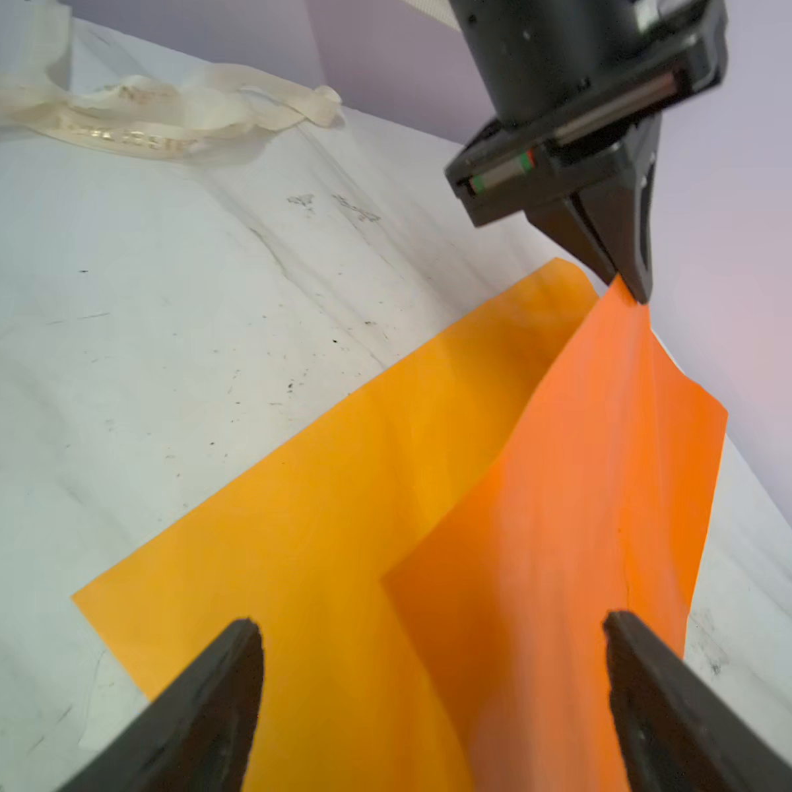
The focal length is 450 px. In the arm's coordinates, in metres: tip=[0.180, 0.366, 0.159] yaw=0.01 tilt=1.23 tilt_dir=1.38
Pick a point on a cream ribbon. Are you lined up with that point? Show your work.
Cream ribbon: pixel (112, 131)
Going straight down, the gripper lands at: (269, 716)
Error right in the image ≈ -0.174 m
Error up in the image ≈ 0.296 m
Image right, in the arm's axes = (cos(yaw), sin(yaw)) = (cos(0.01), sin(0.01)) = (1.000, 0.010)
Image up, in the arm's axes = (-sin(yaw), cos(yaw)) = (-0.010, 1.000)
Move = error right × image right + error up × image up = -0.174 × (1.000, 0.010) + 0.296 × (-0.010, 1.000) = (-0.177, 0.294) m
Target = tip + move = (0.180, 0.366) + (-0.177, 0.294) = (0.003, 0.660) m
Length of the move = √((-0.177)² + 0.294²) = 0.343 m
Lined up (within 0.02 m)? 0.343 ≥ 0.02, so no
